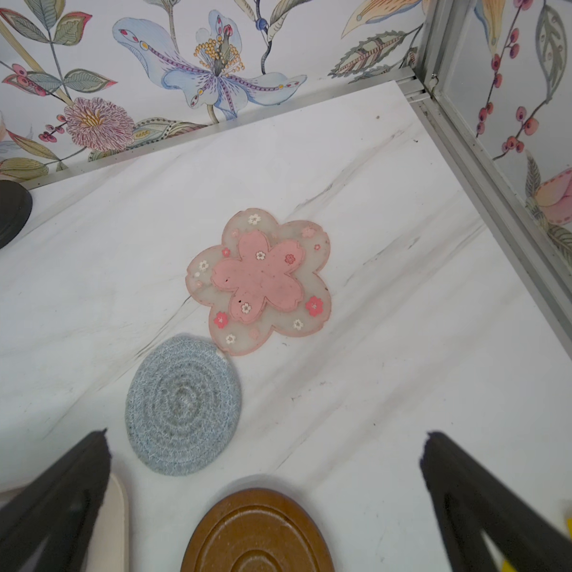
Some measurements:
1. Work out how much the end effector should move sideways and vertically to point at the brown coaster at (258, 533).
[a] left: 0 inches, down: 7 inches
[b] left: 0 inches, up: 7 inches
a
2. What's the lateral misalignment of the grey-blue coaster at (183, 403) relative to the jaws?
[a] left: 3 inches
[b] right: 3 inches
a
3. How far must I push the gripper forward so the fingertips line up with the grey-blue coaster at (183, 403)?
[a] 3 inches
[b] 6 inches
b
